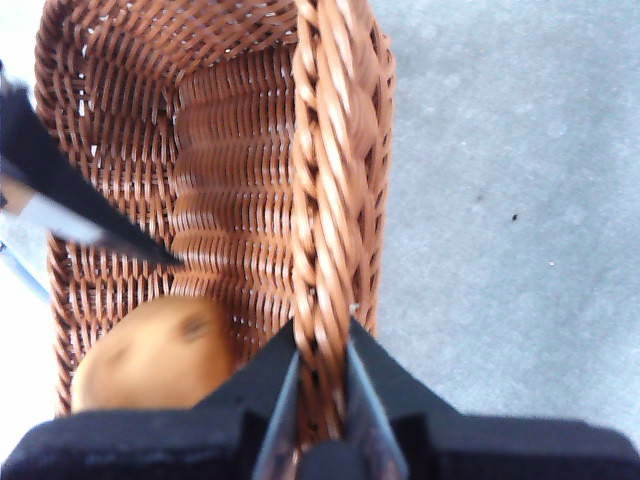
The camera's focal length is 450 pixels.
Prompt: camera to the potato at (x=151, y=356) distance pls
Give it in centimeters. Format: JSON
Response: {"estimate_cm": 19.1}

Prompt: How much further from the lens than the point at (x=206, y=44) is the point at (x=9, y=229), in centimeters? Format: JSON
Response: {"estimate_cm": 22.3}

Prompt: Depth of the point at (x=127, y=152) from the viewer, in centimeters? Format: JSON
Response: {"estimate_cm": 25.4}

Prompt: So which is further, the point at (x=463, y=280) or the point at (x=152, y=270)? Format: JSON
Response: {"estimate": "point at (x=463, y=280)"}

